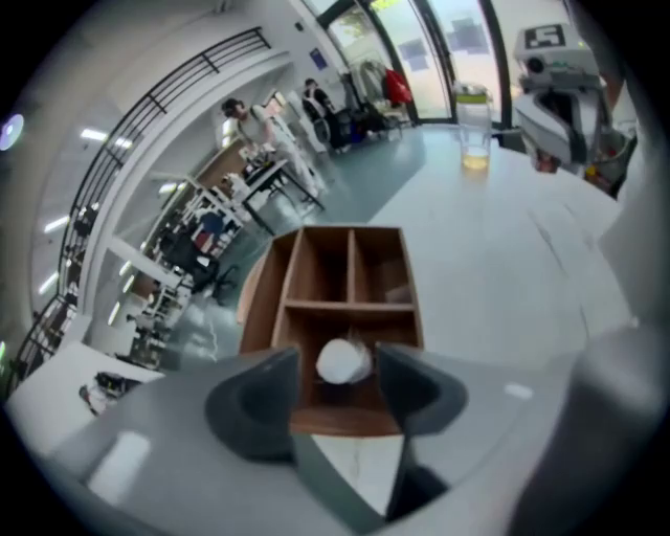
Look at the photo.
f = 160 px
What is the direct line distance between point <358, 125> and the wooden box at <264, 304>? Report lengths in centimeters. 372.0
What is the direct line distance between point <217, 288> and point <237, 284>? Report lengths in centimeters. 36.8
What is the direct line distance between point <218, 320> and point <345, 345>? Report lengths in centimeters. 254.2
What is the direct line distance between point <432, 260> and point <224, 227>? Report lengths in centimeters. 366.9
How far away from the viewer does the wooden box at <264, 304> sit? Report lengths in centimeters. 17.7
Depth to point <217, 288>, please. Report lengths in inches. 79.8
